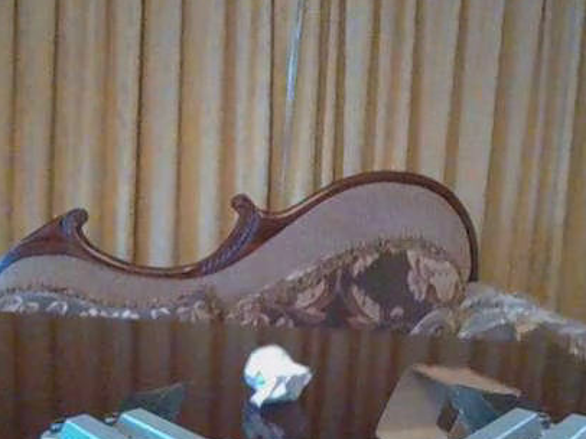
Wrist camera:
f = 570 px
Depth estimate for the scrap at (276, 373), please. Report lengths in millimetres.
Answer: ~468 mm
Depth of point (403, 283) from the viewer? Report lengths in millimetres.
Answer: ~1622 mm
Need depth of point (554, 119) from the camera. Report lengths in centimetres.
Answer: ~244.7 cm
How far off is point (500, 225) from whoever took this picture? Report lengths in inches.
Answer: ~97.1 in
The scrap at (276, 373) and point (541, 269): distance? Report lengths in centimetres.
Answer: ~229.7 cm
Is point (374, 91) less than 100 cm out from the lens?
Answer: no
